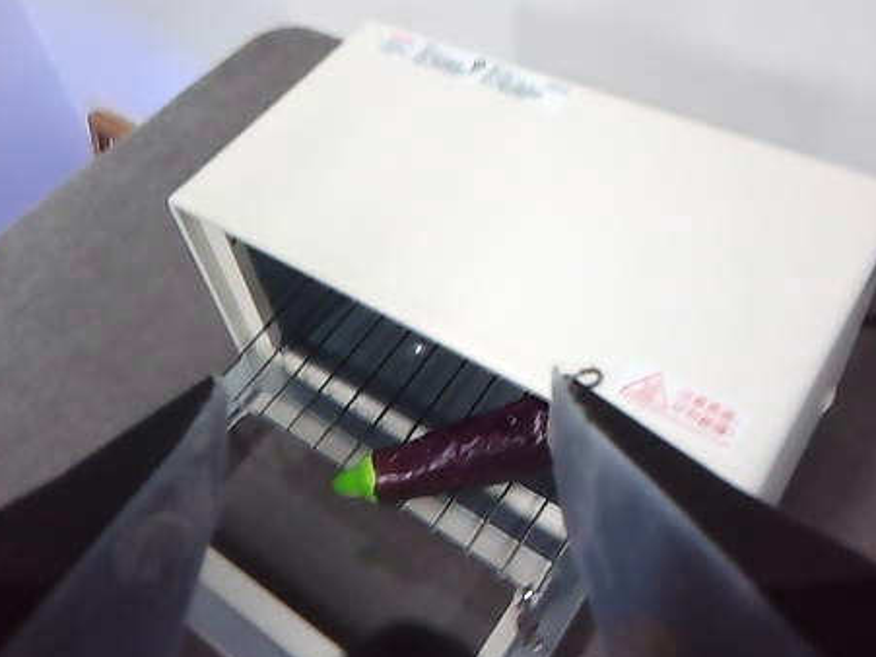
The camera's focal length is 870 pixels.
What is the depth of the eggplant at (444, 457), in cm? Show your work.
Physical size ≈ 3.6 cm
Endpoints: (434, 429), (457, 492)
Size in the image = sqrt((457 - 434)^2 + (492 - 429)^2) = 67 px
Distance from the camera = focal length * physical size / size in the image = 870 * 3.6 / 67 = 46.7 cm
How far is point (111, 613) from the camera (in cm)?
8.8
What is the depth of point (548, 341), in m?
0.415
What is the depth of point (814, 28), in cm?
60.2
